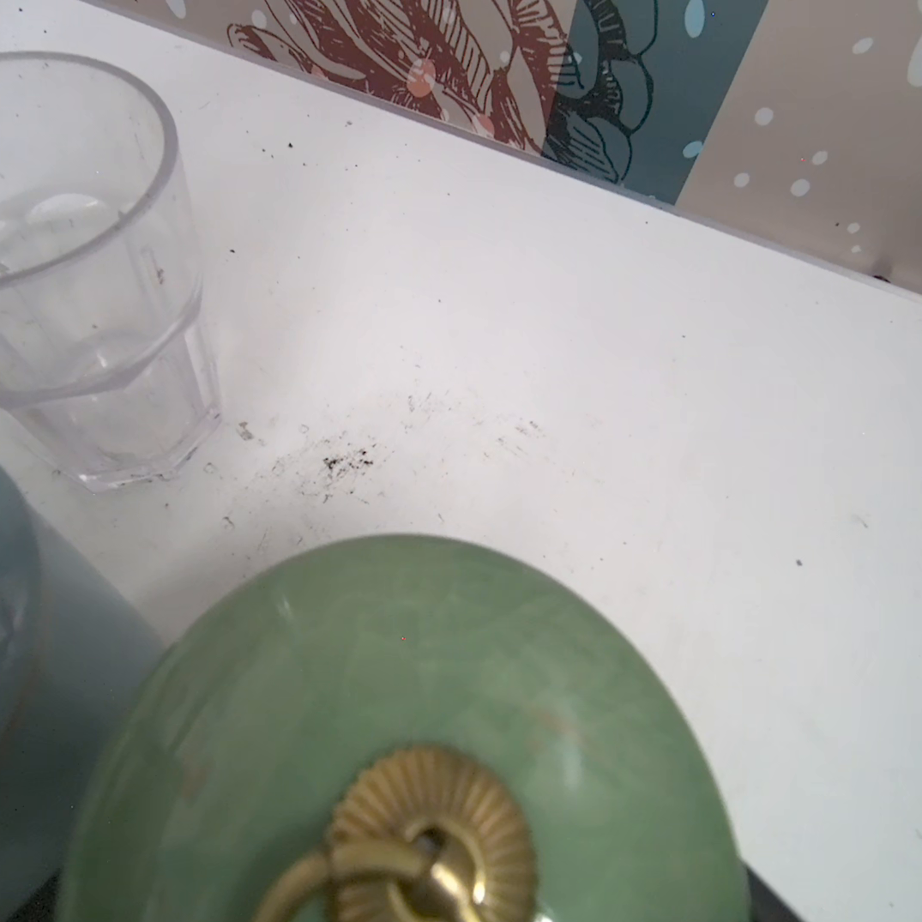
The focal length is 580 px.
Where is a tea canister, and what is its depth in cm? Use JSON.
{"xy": [490, 805], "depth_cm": 6.0}
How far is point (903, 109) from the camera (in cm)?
27.0
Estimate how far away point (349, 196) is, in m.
0.269
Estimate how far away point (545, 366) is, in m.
0.227
